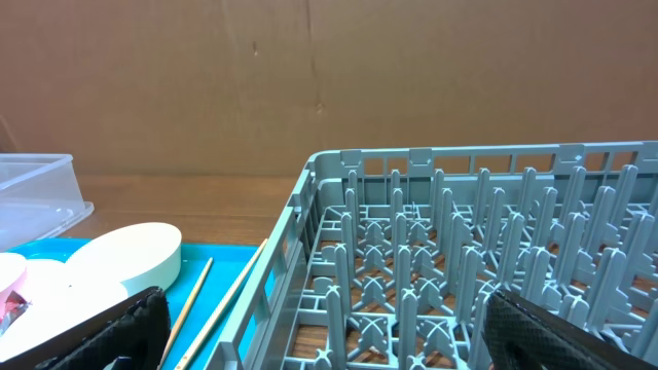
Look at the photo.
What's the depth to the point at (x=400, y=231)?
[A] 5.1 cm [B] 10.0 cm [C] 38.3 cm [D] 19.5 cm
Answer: C
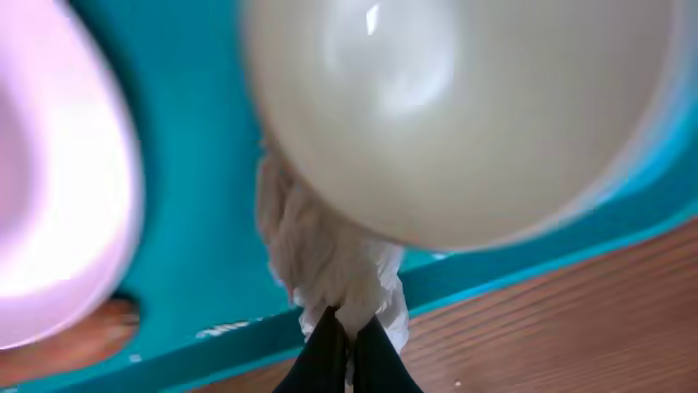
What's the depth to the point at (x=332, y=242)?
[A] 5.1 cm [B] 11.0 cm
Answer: B
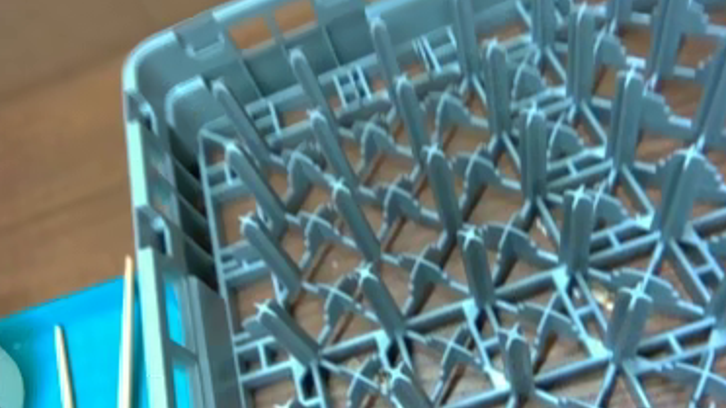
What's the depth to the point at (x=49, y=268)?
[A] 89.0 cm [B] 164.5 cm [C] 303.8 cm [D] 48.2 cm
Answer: D
